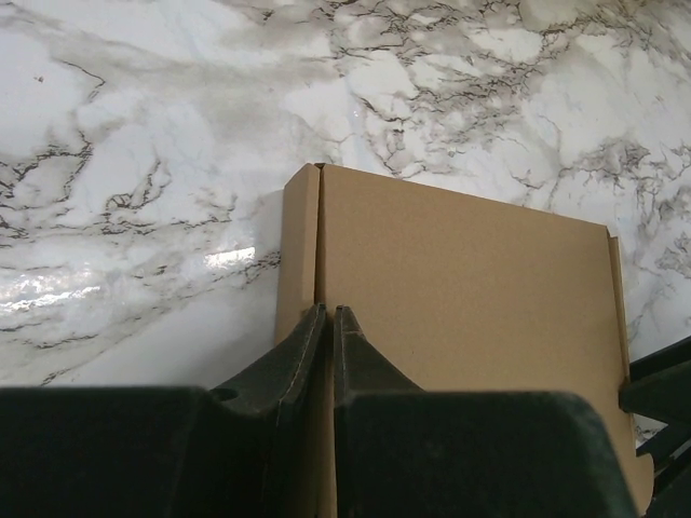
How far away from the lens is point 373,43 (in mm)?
228

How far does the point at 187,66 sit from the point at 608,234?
24.8 centimetres

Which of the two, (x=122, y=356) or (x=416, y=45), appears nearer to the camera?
(x=122, y=356)

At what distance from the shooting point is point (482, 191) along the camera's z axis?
251mm

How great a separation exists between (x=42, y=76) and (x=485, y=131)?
0.23 metres

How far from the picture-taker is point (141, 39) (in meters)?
0.17

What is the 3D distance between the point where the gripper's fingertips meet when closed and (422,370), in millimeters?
46

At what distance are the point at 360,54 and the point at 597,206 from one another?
0.21 metres

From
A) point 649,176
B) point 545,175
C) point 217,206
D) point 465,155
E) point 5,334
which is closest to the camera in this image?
point 5,334

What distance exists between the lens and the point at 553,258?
8.75 inches

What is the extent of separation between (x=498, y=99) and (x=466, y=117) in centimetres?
3.5

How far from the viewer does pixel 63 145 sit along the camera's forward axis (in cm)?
15.0

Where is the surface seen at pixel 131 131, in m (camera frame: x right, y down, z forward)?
(-0.084, -0.052, 0.162)

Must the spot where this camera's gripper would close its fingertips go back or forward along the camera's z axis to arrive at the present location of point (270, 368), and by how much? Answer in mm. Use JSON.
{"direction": "back", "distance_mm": 59}

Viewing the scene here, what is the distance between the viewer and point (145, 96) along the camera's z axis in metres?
0.17

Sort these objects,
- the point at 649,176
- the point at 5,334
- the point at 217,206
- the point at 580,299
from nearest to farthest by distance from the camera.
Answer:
1. the point at 5,334
2. the point at 217,206
3. the point at 580,299
4. the point at 649,176

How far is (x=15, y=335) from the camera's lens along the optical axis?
13.6 cm

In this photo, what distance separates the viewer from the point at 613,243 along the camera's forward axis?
25.2 centimetres

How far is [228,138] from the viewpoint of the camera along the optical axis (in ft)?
0.59

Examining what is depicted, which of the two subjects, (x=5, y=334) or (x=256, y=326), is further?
(x=256, y=326)

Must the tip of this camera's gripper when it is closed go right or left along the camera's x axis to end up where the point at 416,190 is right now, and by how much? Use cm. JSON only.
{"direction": "right", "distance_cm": 3.6}

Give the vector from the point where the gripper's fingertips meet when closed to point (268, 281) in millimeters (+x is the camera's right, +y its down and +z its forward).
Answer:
(-28, -12, 30)

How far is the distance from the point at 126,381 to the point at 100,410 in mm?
133

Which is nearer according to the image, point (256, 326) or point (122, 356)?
point (122, 356)

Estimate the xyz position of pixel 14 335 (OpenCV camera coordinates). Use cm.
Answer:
(-10.8, 2.3, 13.6)

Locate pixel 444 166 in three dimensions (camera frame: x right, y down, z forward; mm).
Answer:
(54, -55, 239)
